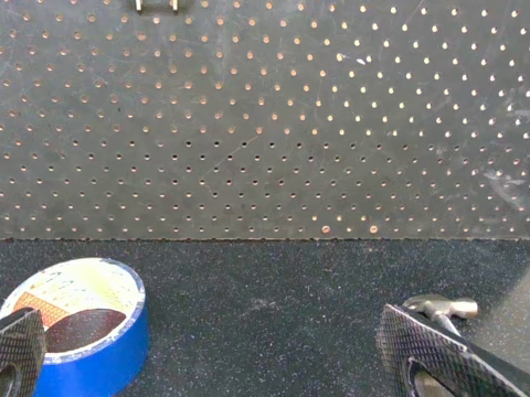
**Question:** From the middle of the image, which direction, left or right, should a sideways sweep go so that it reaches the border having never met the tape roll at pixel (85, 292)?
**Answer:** right

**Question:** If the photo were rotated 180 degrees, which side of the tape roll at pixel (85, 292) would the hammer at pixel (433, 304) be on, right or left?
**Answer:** left

